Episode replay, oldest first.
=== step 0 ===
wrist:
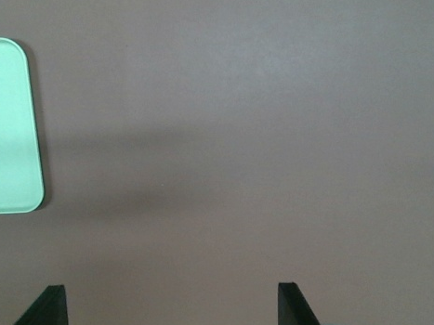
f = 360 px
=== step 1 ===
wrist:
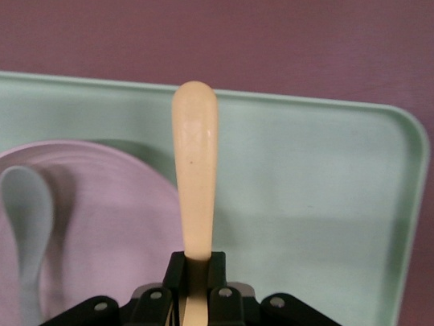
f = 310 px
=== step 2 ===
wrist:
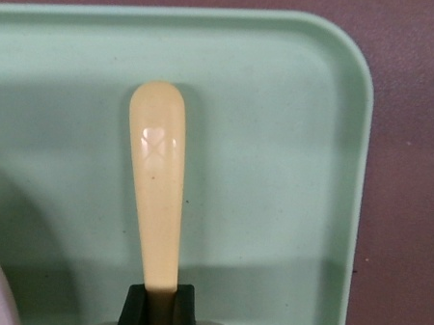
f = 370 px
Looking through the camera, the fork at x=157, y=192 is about 13.7 cm away.
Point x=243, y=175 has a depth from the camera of 16.0 cm.
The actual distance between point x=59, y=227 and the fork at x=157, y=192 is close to 5.5 cm.
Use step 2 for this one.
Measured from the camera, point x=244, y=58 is 15.2 cm away.
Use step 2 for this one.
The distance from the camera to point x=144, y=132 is 13.5 cm.
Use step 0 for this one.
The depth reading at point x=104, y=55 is 51.8 cm.
